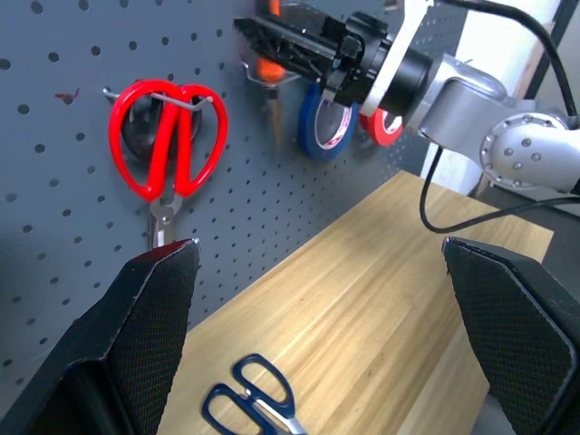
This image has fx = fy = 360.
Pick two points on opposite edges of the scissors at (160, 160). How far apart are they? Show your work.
Physical span ≈ 7.8 cm
Endpoints: (118, 171), (224, 144)
Apparent span = √((224 − 118)² + (171 − 144)²) = 109 px
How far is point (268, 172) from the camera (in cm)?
39.0
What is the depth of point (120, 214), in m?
0.27
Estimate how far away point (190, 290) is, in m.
0.10
